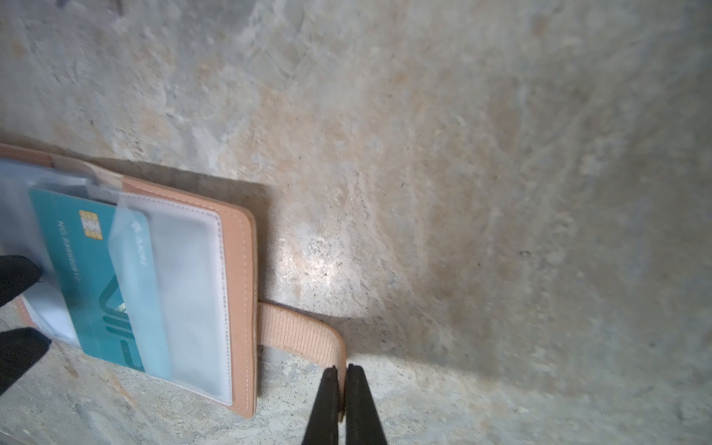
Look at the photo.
**Question:** What lateral offset do the fingertips have to make up to be aligned with the tan card holder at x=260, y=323? Don't use digits.
**Answer:** Left: four centimetres.

**Question:** What lateral offset do the fingertips have to make up to be aligned with the teal credit card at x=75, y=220? Don't use digits.
**Answer:** Left: twelve centimetres.

**Question:** What vertical correction in the tool frame aligns the tool tip with the teal credit card? Don't use digits.
**Answer:** Up: four centimetres.

**Question:** Robot self-check: advance 1 centimetre in gripper direction; still short of the tan card holder?
**Answer:** Yes.

**Question:** tcp to the teal credit card along the approach axis, how far
Don't use digits.
**Answer:** Four centimetres.

